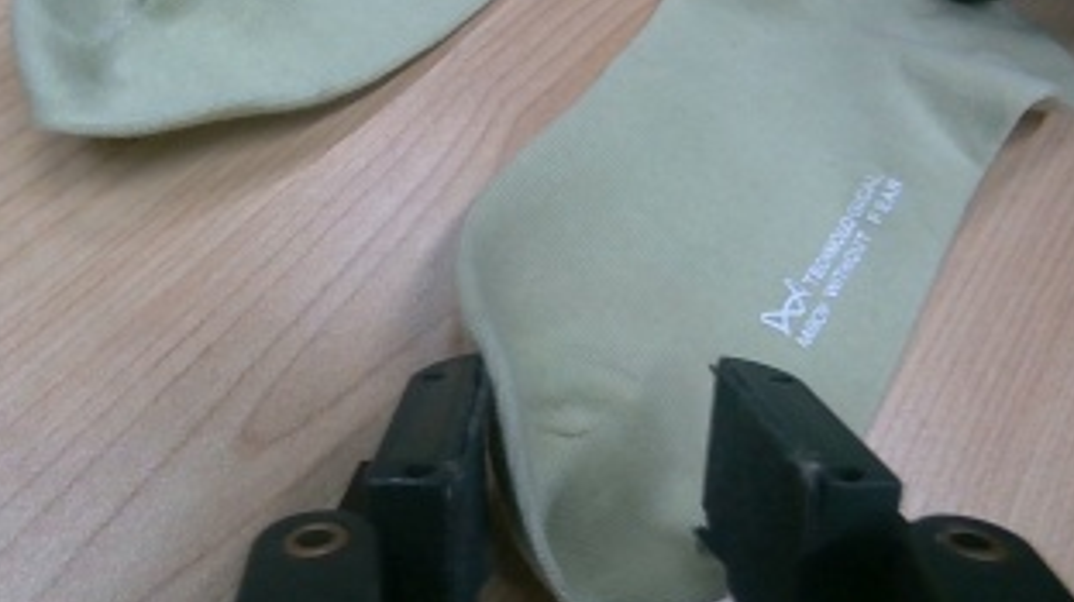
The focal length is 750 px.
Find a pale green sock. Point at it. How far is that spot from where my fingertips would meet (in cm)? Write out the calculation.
Where the fingertips would meet: pixel (594, 445), depth ~ 11.4 cm
Pale green sock: pixel (721, 218), depth ~ 13.7 cm
Ahead = object depth - fingertip depth = 13.7 - 11.4 = 2.3 cm
Right of the fingertips ~ 2.5 cm
Down from the fingertips ~ -4.0 cm
Total distance = sqrt(ahead**2 + right**2 + down**2) = sqrt(2.3**2 + 2.5**2 + (-4.0)**2) = 5.2 cm
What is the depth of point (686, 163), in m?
0.14
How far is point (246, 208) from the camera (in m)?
0.13
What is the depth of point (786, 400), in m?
0.09
